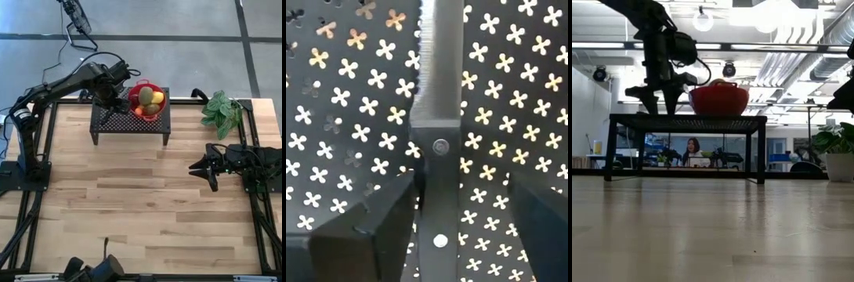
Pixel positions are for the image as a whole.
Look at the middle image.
Query: Is the serrated knife at [439, 86] positioned to the left or right of the gripper in this frame?
Result: Left.
Query: Where along the depth axis is the serrated knife at [439, 86], counting from the camera? Round it. Don't use digits.
Result: Ten centimetres.
